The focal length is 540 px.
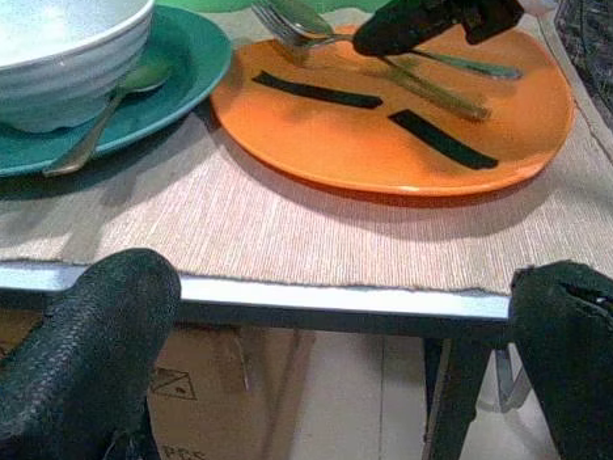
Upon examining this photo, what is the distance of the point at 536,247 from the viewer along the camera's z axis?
250 millimetres

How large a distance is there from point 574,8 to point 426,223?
0.60 metres

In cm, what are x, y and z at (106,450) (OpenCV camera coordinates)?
(-2.6, 2.9, 6.9)

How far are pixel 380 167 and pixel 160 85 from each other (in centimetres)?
15.8

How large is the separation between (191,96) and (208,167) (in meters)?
0.04

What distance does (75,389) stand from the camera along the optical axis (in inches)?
2.47

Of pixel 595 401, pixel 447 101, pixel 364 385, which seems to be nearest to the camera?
pixel 595 401

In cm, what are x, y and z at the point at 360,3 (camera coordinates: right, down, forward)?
(4.7, -19.5, 46.5)

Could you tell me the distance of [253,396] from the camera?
56.7 cm

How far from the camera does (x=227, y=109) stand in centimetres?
32.3

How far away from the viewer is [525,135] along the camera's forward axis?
307mm

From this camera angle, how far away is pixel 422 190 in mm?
258

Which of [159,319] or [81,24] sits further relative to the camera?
[81,24]

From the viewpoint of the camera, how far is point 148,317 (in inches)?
3.38

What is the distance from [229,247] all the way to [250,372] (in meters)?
0.32

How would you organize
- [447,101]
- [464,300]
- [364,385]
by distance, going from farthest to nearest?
[364,385]
[447,101]
[464,300]

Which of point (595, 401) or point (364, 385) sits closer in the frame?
point (595, 401)

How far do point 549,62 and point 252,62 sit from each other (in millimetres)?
197

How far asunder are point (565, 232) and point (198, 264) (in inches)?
6.82

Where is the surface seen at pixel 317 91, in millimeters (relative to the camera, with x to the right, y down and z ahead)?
(7, -90, 352)

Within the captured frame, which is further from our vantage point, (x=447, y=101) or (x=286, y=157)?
(x=447, y=101)

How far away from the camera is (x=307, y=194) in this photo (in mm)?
279

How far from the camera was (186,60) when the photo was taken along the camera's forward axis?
35.6 cm
